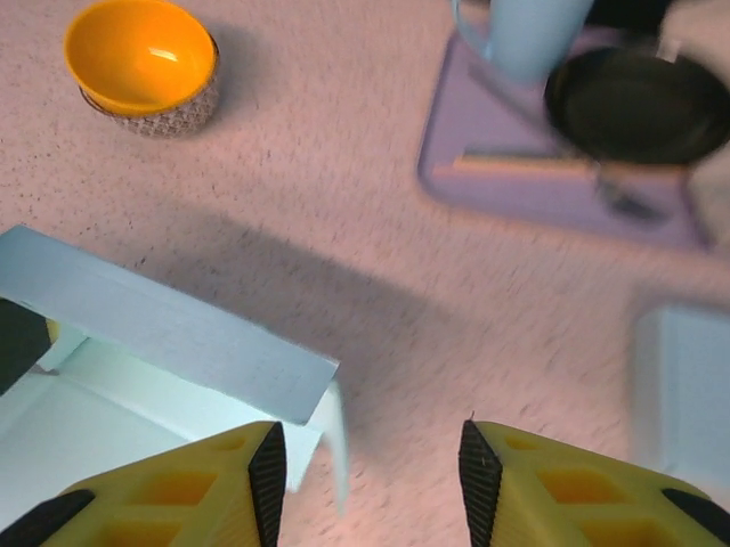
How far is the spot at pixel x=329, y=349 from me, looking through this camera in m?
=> 0.328 meters.
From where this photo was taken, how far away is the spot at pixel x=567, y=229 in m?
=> Looks like 0.358 meters.
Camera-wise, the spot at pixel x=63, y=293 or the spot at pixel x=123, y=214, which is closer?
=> Should be the spot at pixel x=63, y=293.
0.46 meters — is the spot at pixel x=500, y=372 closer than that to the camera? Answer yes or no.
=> yes
